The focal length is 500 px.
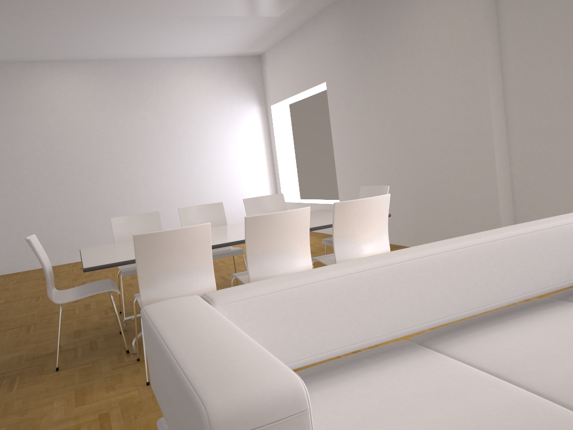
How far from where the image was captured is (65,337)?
4236 millimetres

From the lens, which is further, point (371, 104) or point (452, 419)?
point (371, 104)

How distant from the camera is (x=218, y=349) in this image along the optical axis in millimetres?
1027

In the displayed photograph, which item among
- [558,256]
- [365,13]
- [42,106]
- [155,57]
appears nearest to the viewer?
[558,256]

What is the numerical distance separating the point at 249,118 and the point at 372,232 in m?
6.74

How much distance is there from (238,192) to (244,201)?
4.60m

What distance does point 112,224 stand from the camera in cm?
479

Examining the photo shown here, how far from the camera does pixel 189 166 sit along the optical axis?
9496 millimetres

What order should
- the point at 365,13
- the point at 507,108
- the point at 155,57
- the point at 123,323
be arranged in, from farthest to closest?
the point at 155,57 > the point at 365,13 > the point at 507,108 > the point at 123,323

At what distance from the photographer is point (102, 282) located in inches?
154

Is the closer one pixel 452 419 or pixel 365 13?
pixel 452 419

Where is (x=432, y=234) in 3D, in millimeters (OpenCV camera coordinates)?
(1749, 363, 5953)

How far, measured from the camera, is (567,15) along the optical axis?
13.8 ft

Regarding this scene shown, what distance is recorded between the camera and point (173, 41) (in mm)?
8256

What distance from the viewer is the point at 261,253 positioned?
3308mm

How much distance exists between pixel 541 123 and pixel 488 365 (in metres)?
3.72

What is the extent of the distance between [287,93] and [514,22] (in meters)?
4.88

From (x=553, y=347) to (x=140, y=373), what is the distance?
8.23 feet

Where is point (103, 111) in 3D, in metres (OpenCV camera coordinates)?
(-3.27, -1.66, 8.86)

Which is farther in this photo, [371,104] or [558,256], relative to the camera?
[371,104]

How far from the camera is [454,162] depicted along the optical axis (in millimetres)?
5445

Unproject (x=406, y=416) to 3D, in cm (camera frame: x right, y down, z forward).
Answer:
(31, 56, 130)

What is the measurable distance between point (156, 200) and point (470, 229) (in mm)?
5896
